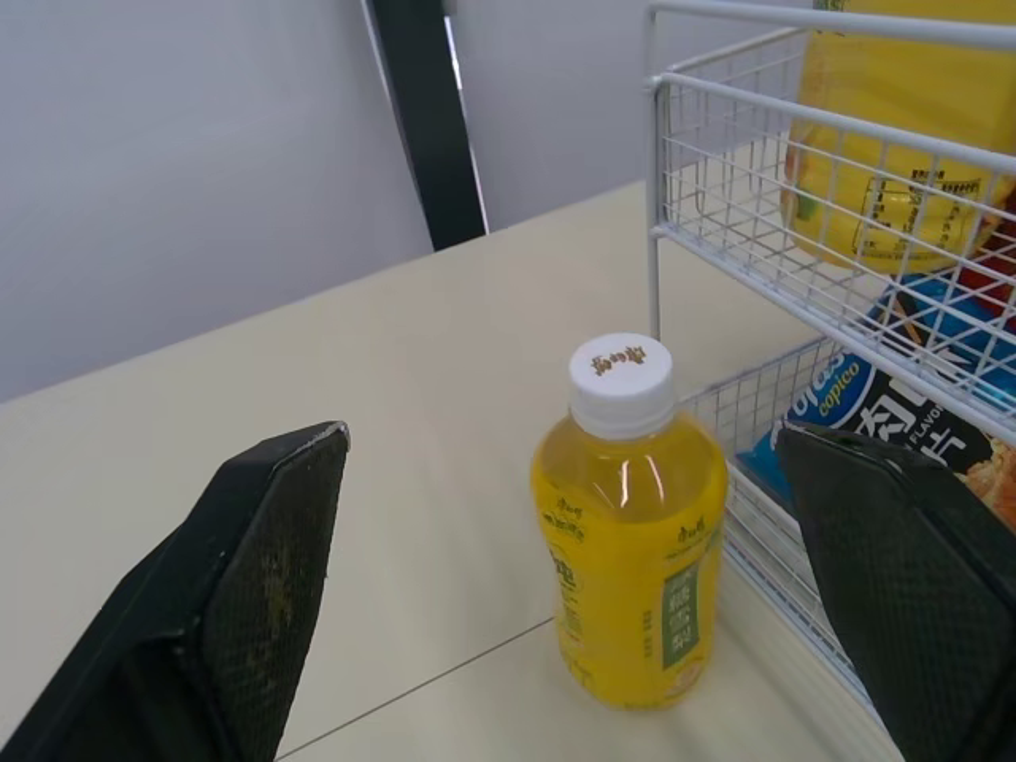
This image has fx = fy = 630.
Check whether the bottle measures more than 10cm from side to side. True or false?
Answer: false
